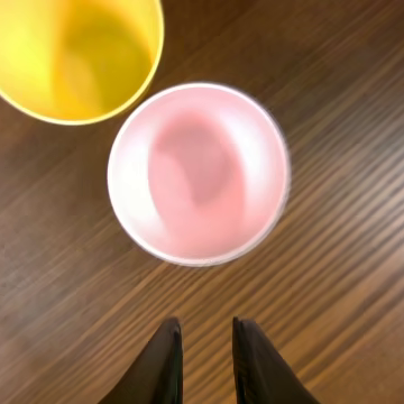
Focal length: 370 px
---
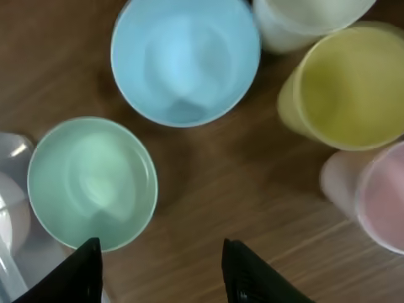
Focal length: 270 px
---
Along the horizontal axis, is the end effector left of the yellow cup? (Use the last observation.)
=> yes
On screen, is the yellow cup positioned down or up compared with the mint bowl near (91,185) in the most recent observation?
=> up
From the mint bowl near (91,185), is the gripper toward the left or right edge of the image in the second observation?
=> right
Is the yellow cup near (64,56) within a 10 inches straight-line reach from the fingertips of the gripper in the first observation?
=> yes
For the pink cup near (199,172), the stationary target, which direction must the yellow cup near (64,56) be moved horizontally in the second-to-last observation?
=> right
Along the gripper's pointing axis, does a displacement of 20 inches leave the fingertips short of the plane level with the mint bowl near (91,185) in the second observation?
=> no
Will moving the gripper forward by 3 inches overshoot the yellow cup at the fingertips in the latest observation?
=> no
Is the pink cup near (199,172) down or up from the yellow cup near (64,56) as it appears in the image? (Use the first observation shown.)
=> down
